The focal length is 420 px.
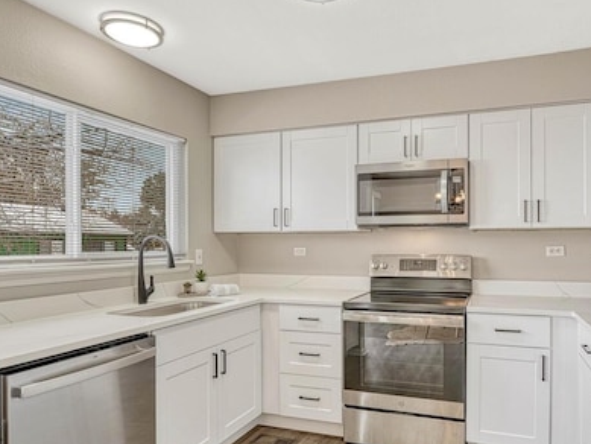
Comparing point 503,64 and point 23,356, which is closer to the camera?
point 23,356

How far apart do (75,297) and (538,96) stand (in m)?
2.95

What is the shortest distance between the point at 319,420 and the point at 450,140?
2077mm

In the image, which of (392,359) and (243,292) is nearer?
(392,359)

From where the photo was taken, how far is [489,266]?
2.82 metres

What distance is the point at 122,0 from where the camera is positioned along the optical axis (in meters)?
2.27

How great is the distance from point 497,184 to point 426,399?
144 cm

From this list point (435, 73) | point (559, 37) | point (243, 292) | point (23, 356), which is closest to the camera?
point (23, 356)

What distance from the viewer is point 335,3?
6.94 feet

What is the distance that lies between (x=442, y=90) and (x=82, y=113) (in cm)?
220

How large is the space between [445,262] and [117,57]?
2.48 metres

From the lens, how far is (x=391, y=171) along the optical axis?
2.82m

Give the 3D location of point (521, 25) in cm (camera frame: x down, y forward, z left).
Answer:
(-107, 214, -123)

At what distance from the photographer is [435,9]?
81.9 inches

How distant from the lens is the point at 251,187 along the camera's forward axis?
11.4 ft

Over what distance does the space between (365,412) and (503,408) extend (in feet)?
2.76

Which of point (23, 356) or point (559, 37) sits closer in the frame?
point (23, 356)

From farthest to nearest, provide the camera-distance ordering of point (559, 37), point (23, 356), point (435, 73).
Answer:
point (435, 73) → point (559, 37) → point (23, 356)

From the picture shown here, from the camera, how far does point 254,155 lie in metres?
3.47

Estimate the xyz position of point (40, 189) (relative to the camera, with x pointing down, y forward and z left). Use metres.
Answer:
(-0.16, 2.47, 1.29)

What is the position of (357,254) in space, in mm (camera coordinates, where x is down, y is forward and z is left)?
(266, 3304, -515)

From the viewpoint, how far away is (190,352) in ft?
7.65

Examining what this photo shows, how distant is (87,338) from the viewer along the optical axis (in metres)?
1.83
